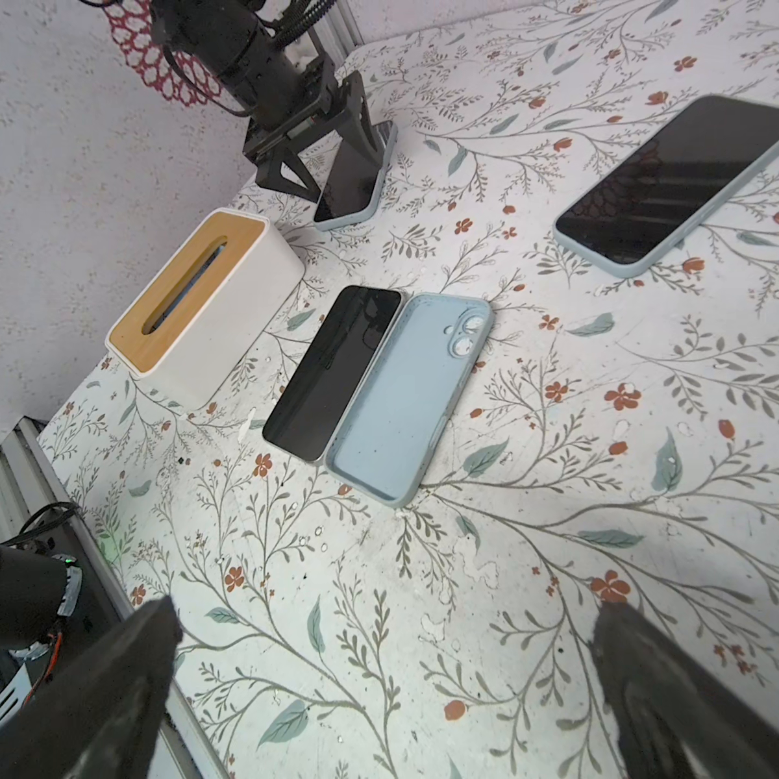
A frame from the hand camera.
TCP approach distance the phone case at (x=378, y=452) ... 7.3 inches
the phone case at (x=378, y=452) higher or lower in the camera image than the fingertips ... higher
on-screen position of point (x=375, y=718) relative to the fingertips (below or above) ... below
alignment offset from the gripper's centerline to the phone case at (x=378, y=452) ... 0.4 inches left / 3.4 inches down
